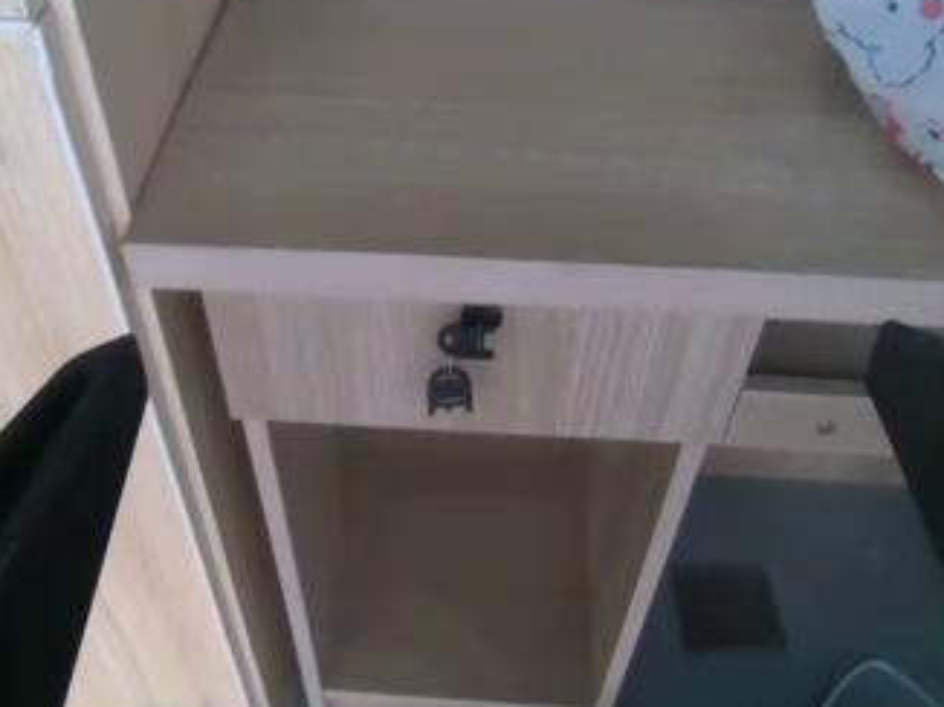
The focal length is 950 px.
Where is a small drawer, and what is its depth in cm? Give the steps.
Pixel: (597, 372)
Edge pixels: (218, 356), (739, 380)
Apparent size = √((739 - 218)² + (380 - 356)²) = 522 px
Real size ≈ 29.0 cm
Distance from the camera = focal length × real size / apparent size = 950 × 29.0 / 522 = 52.8 cm
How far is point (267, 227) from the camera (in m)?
0.47
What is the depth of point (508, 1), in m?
0.61
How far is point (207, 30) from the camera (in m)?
0.59
